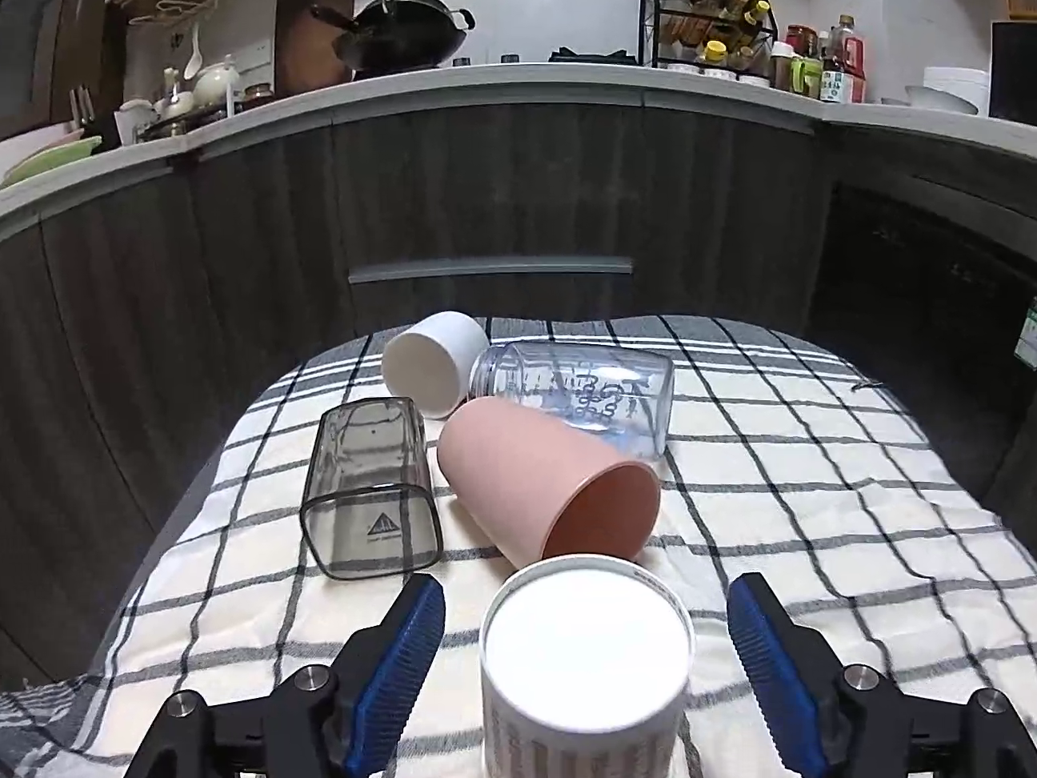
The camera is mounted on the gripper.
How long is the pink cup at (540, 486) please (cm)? 11.9
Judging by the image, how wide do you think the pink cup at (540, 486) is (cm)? 6.6
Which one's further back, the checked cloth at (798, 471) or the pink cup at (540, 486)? checked cloth
